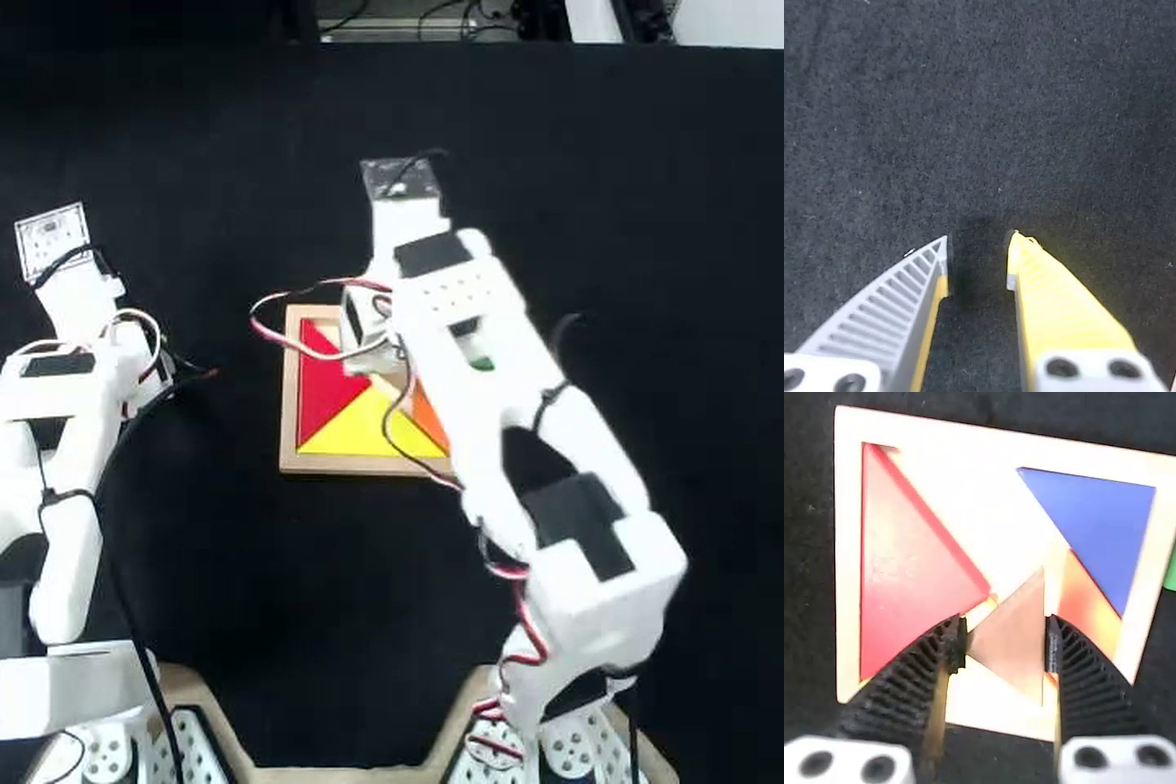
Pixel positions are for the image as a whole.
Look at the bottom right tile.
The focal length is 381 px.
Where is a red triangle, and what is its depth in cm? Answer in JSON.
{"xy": [904, 574], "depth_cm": 15.5}
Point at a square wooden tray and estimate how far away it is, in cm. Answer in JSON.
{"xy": [996, 439], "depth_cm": 13.4}
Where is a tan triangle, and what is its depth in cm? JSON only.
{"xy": [1017, 654], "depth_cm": 12.6}
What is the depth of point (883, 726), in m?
0.084
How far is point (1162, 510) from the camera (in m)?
0.136
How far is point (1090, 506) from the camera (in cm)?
13.8
